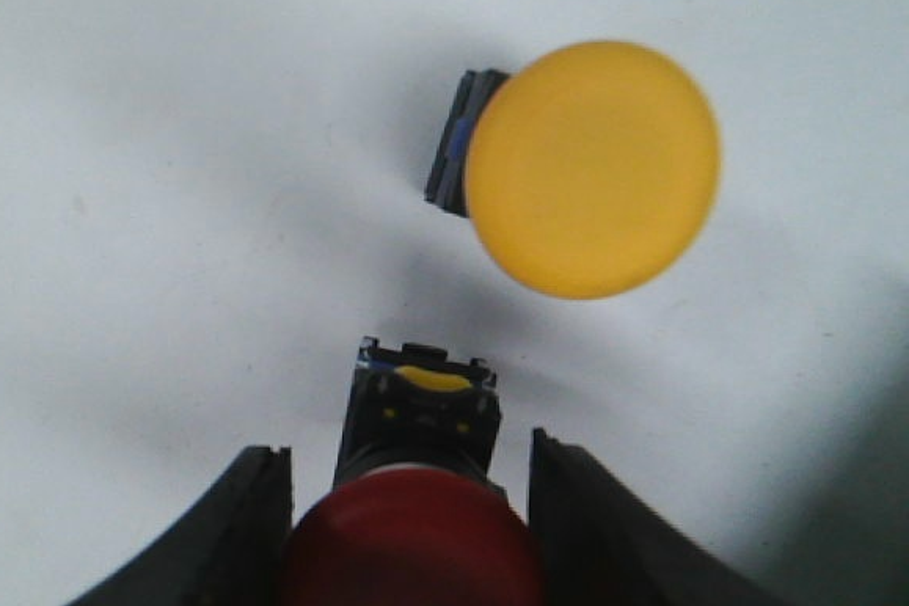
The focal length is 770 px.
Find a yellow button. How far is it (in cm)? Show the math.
Location: (592, 159)
Endpoints: (483, 243), (702, 96)
Apparent size = √((702 - 483)² + (243 - 96)²) = 264 px
Actual size ≈ 3.7 cm
Depth = focal length × actual size / apparent size = 770 × 3.7 / 264 = 10.8 cm
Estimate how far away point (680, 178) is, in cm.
11.2
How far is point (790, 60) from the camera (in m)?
0.18
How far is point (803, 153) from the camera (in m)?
0.19
